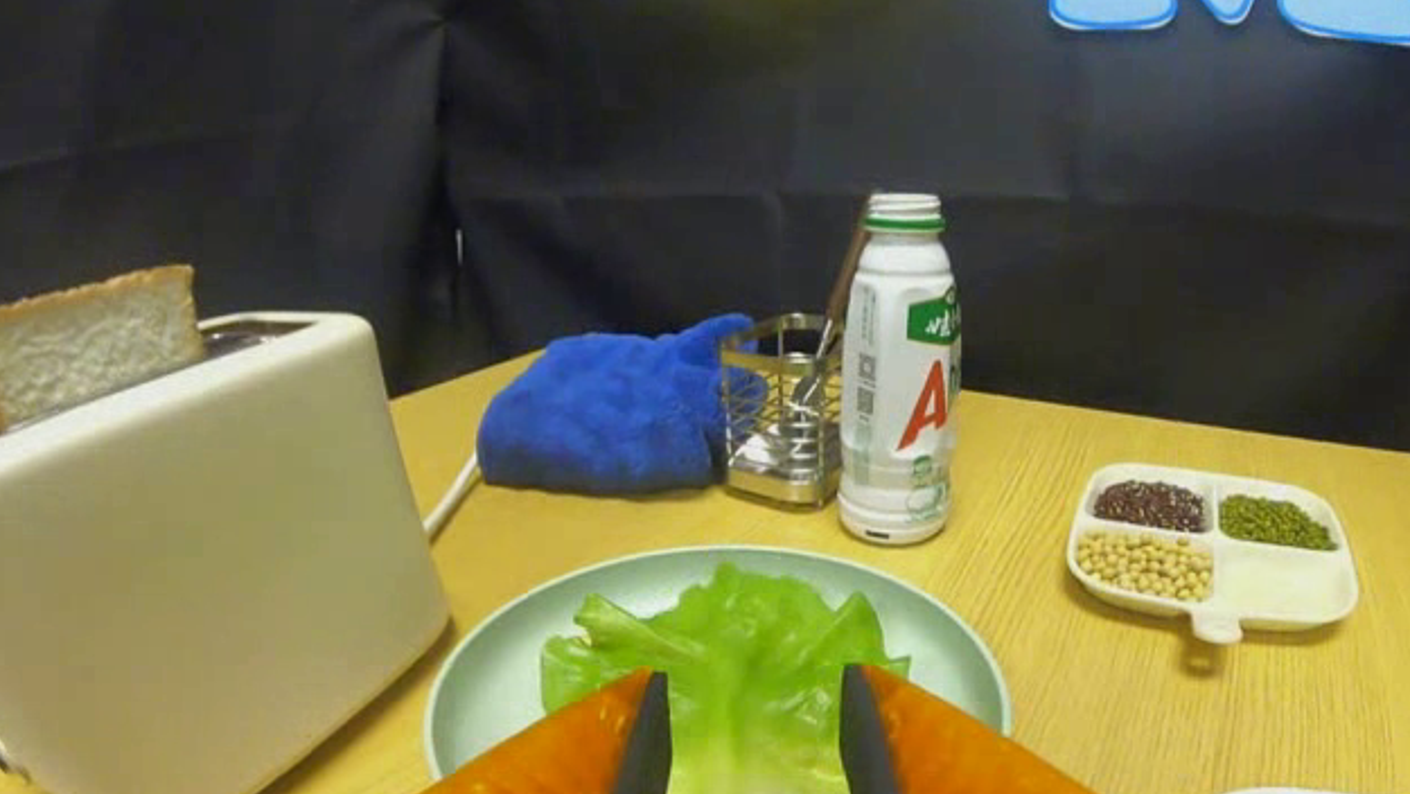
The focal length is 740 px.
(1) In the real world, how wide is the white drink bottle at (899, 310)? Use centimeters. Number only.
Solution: 6.0
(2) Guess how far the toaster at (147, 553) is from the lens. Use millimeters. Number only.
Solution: 156
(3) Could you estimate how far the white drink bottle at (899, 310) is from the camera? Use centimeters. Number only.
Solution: 35.3
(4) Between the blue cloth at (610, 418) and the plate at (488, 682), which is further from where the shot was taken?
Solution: blue cloth
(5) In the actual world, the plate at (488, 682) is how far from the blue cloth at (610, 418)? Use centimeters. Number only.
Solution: 24.5
